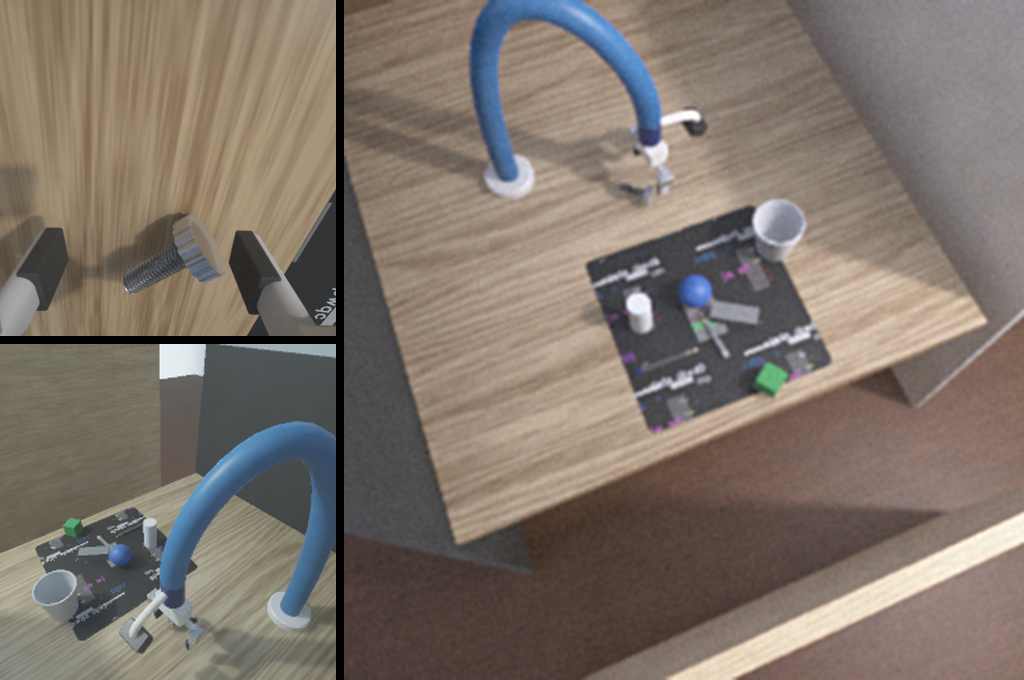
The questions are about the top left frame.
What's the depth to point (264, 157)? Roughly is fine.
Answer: Around 13 cm.
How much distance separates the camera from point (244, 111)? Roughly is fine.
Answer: Around 12 cm.
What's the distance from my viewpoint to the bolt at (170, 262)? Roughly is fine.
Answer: Around 13 cm.
